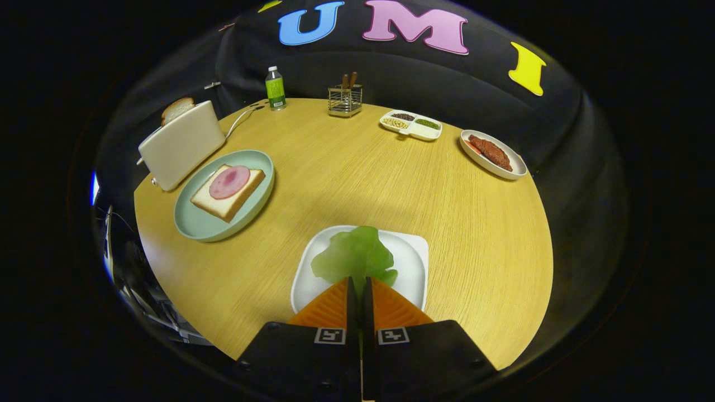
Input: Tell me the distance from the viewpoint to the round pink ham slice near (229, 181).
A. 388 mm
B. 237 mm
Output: B
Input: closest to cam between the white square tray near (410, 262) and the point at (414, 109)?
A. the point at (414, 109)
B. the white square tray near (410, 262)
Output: B
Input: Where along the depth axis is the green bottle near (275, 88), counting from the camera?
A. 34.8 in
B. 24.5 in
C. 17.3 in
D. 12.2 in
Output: C
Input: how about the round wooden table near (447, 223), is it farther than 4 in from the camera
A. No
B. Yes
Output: B
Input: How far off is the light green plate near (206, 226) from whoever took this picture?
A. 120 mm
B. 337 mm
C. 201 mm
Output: C
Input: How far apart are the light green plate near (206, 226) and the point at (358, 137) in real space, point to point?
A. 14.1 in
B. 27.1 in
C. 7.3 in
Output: A
